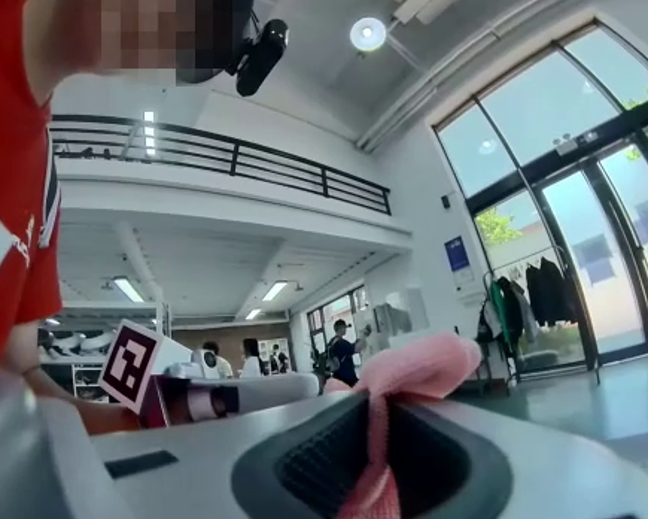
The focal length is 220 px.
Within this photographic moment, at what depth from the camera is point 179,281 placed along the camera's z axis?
380.2 centimetres

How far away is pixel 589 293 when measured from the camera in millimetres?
1327

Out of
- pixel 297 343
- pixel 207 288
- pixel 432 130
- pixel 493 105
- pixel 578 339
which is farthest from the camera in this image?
pixel 297 343

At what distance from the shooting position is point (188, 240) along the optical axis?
9.347 feet

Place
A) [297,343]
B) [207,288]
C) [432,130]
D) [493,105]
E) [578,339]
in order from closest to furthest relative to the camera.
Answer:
[578,339] < [493,105] < [432,130] < [207,288] < [297,343]

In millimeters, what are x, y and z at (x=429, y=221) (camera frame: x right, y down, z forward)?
(1544, -594, 3062)

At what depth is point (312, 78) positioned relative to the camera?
12.215ft

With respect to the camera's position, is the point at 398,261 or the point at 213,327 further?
the point at 213,327

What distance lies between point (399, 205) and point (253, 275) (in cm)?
282.4

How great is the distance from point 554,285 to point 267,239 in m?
3.522

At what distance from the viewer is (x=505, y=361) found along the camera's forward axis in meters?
1.845

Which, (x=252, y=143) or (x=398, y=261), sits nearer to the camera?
(x=252, y=143)

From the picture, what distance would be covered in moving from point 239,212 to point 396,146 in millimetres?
3077

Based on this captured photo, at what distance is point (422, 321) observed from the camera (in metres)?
2.888

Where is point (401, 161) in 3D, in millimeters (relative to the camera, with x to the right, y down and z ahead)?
(1301, -1767, 3674)

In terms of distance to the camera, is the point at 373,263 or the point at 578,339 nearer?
the point at 578,339

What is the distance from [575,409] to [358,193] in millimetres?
3806

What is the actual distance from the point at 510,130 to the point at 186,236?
4.516 meters

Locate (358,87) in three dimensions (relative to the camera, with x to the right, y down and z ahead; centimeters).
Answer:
(49.8, -341.5, 388.6)

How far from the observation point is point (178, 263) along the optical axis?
3.288 m

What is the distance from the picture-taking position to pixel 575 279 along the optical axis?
146.0cm

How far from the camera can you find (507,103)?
2247mm

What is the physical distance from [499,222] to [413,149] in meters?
1.957
